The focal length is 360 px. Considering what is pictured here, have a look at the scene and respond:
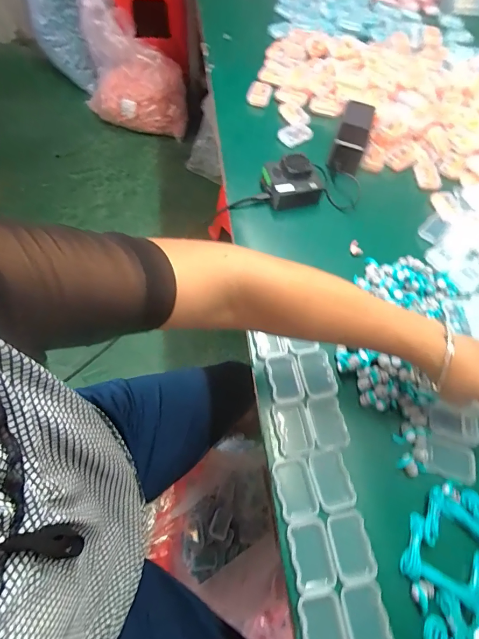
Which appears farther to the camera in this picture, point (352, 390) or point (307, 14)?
point (307, 14)

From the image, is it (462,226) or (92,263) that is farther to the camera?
(462,226)

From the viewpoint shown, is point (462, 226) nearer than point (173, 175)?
Yes

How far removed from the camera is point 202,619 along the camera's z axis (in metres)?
0.485

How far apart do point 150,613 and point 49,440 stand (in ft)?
1.102

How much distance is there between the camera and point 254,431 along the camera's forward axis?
1.054 meters

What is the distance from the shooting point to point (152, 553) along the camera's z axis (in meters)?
0.524

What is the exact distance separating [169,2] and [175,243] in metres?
2.060

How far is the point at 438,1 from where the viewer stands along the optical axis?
2.979 ft

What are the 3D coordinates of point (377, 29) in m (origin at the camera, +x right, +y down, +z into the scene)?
(0.315, -0.663, 0.827)

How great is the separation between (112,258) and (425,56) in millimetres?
876

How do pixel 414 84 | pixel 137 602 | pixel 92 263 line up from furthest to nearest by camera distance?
pixel 414 84
pixel 137 602
pixel 92 263

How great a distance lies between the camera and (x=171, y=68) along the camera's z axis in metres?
1.706

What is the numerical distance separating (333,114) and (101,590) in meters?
0.787

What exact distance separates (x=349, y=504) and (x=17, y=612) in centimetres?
28.3

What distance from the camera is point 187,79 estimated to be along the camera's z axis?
68.67 inches

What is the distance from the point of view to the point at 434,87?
2.252ft

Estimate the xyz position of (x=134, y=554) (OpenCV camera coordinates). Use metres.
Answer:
(-0.120, 0.267, 0.411)

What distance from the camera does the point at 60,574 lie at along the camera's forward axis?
0.944ft

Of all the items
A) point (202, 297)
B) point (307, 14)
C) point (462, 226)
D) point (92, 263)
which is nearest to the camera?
point (92, 263)

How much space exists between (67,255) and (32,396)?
103 mm

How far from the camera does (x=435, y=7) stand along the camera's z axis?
0.911m

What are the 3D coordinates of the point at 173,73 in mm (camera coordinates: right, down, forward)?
(-314, -1172, 1721)
